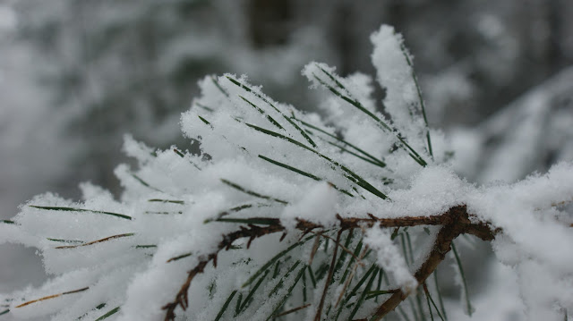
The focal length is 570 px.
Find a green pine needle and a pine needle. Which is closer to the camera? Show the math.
Green pine needle: pixel (371, 115), depth ~ 20.4 cm
Pine needle: pixel (81, 210), depth ~ 17.7 cm
Comparison: 17.7 < 20.4
Closer: pine needle
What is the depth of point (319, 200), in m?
0.154
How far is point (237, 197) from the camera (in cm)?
15.7
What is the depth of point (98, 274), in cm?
17.7
